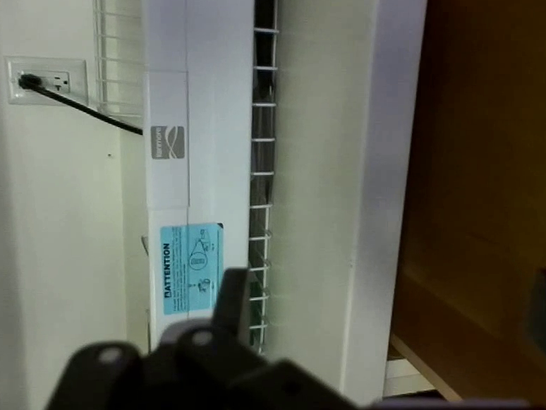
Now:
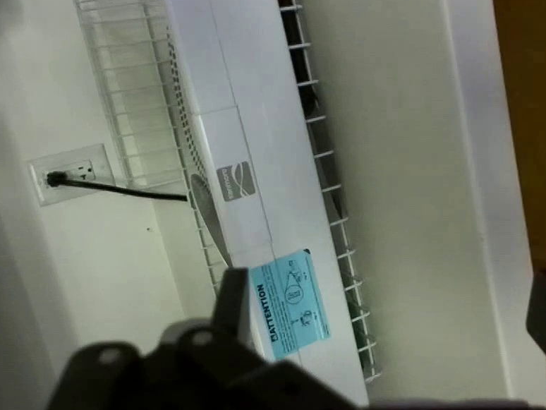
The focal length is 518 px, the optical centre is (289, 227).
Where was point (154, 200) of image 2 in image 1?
[121, 129]
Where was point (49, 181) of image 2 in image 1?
[21, 83]
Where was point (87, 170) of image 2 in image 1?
[63, 82]
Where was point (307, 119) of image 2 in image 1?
[256, 103]
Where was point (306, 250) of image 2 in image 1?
[220, 224]
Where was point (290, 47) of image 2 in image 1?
[257, 29]
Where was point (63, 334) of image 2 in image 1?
[2, 231]
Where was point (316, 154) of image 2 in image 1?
[256, 138]
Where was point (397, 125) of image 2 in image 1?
[320, 136]
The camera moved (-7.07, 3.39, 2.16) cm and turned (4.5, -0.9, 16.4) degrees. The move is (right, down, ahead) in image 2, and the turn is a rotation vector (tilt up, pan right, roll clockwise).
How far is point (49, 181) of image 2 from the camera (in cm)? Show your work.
Match in image 1: (21, 83)
Lens distortion: small
Without the rotation = (21, 83) rotated by (-4.5, 0.9, -16.4) degrees = (11, 204)
Parallax in x = 11 − 49 = -38 px
Pixels from centre = 11 − 289 = -278 px
Depth = (focal length × move right − pixels from centre × move ahead) ÷ parallax = (518 × (-7.07) − (-278) × 2.16) ÷ (-38) = (-3662.26 − (-600.48)) ÷ (-38) = -3061.78 ÷ (-38) = 80.6 cm
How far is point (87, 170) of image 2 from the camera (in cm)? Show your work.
Match in image 1: (63, 82)
Lens distortion: small
Without the rotation = (63, 82) rotated by (-4.5, 0.9, -16.4) degrees = (50, 192)
Parallax in x = 50 − 87 = -37 px
Pixels from centre = 50 − 289 = -239 px
Depth = (focal length × move right − pixels from centre × move ahead) ÷ parallax = (518 × (-7.07) − (-239) × 2.16) ÷ (-37) = (-3662.26 − (-516.24)) ÷ (-37) = -3146.02 ÷ (-37) = 85.0 cm
